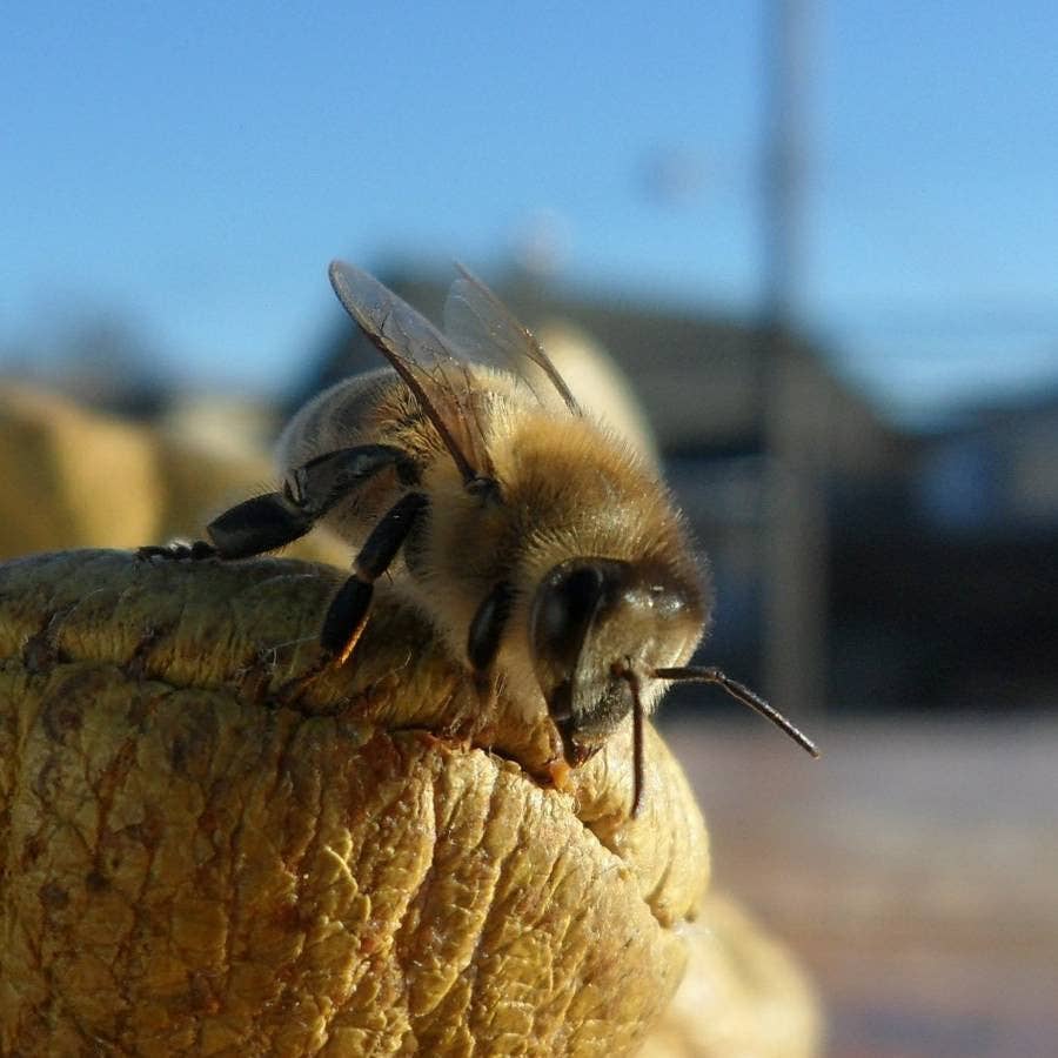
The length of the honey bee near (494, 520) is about 1.4 centimeters.
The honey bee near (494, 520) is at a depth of 5.5 centimeters.
